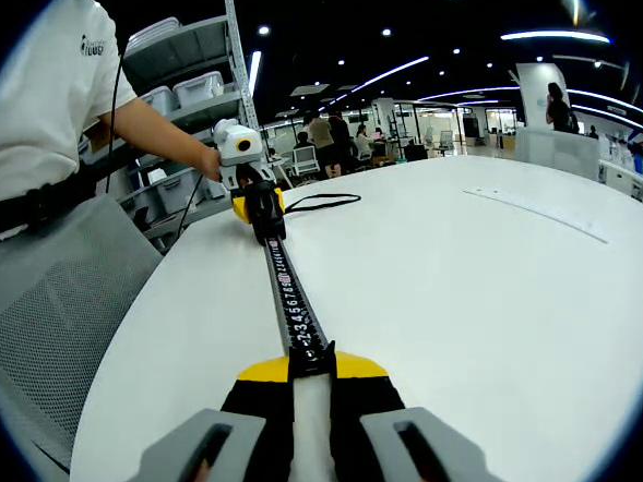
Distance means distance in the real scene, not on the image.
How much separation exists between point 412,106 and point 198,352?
6965mm

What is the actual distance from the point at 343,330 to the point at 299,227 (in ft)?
0.75

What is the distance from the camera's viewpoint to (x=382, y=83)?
16.168 feet

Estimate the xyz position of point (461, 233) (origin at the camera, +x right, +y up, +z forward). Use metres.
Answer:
(0.161, 0.009, 0.231)

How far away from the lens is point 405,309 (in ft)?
0.50

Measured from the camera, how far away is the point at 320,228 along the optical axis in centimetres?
33.3

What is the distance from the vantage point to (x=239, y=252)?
31.6cm

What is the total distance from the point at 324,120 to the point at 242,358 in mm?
4608

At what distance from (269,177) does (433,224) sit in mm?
275

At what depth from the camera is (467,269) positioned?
0.564 feet

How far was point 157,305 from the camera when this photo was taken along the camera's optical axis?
21.4cm

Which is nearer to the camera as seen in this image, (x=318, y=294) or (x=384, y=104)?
(x=318, y=294)

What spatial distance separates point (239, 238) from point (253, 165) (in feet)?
0.44

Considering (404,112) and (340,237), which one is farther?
(404,112)

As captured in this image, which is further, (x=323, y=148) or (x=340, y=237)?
(x=323, y=148)

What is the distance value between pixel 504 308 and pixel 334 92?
6.38 m

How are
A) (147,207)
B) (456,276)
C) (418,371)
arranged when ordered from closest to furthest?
(418,371), (456,276), (147,207)

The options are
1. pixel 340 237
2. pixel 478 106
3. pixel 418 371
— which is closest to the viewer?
pixel 418 371

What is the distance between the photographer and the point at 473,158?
0.76 meters

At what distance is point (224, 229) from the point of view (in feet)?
1.49

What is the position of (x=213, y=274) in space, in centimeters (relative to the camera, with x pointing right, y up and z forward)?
(-13.6, -4.2, 26.7)

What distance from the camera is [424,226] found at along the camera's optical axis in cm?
26.9

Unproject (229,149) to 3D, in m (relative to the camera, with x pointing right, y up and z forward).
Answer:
(-0.155, 0.157, 0.351)
